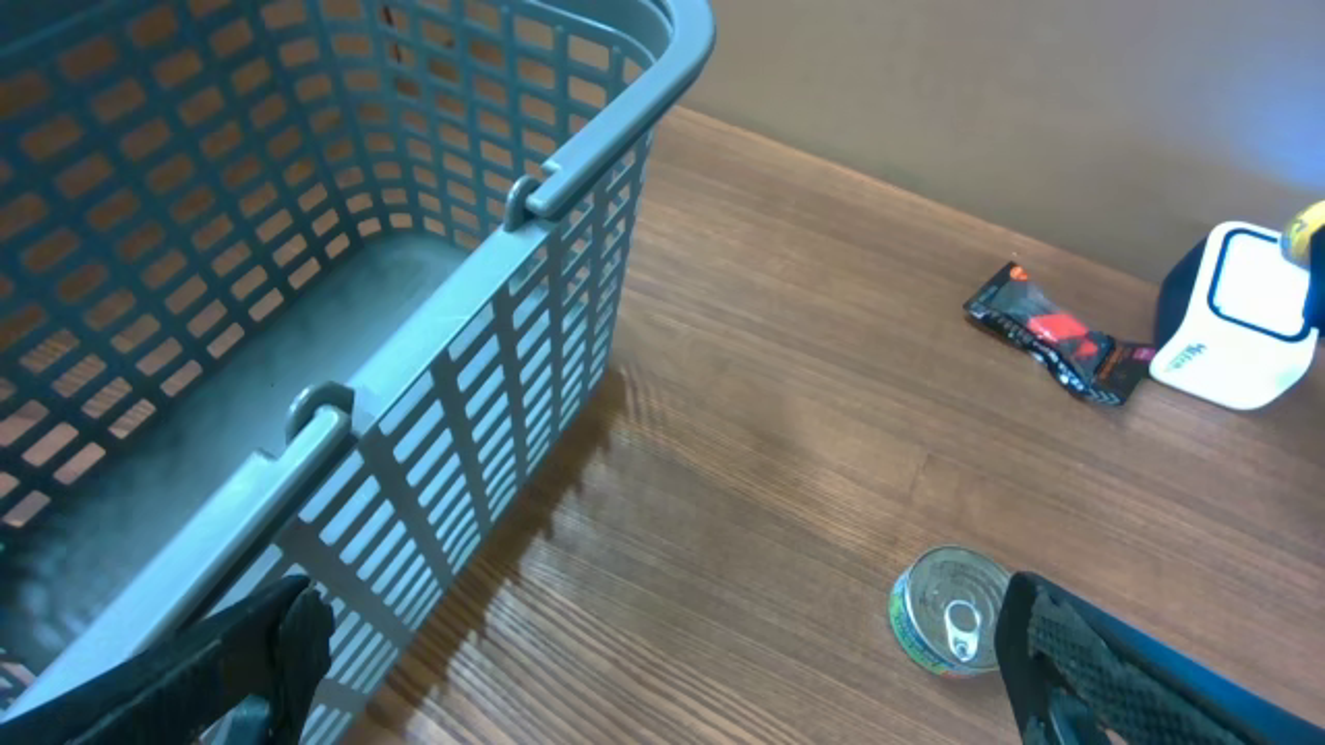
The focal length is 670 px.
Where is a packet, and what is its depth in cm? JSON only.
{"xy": [1098, 365], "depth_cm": 54.2}
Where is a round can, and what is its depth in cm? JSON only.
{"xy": [945, 601], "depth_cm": 40.5}
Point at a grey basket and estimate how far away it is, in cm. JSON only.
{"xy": [324, 179], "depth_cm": 47.3}
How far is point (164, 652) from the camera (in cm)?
7.0
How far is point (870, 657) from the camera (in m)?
0.416
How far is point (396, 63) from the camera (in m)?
0.423
